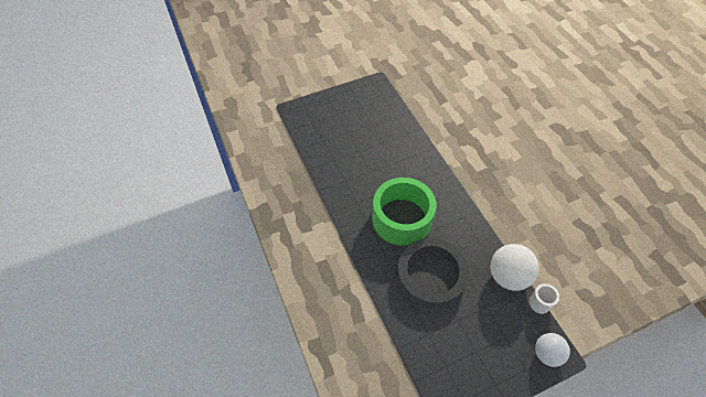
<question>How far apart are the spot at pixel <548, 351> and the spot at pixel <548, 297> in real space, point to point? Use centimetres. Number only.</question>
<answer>9</answer>
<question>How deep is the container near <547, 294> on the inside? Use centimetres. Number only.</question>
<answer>3</answer>
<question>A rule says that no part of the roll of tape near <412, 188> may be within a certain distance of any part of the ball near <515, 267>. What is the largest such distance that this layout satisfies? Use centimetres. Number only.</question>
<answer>10</answer>
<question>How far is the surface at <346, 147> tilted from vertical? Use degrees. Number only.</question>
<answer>90</answer>
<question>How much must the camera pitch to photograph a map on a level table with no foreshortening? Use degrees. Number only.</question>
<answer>33</answer>
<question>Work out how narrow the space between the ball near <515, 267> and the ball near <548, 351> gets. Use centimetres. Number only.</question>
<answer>7</answer>
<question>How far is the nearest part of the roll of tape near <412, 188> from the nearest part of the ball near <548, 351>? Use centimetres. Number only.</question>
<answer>22</answer>
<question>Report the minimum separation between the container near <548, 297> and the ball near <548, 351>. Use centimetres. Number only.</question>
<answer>4</answer>
